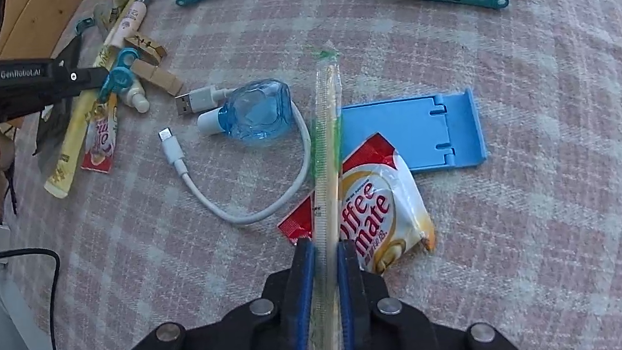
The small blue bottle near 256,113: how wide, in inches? 1.2 in or so.
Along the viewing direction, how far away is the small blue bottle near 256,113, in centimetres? Depth: 14.8 cm.
